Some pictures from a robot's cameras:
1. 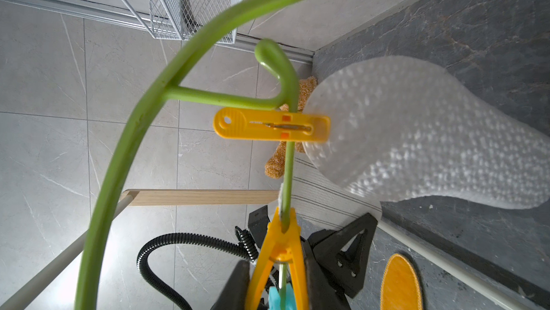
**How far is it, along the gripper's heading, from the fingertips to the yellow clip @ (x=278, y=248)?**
1.3 centimeters

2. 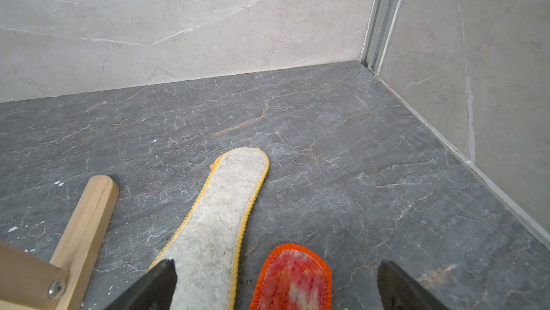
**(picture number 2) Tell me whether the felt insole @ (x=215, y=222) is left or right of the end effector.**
left

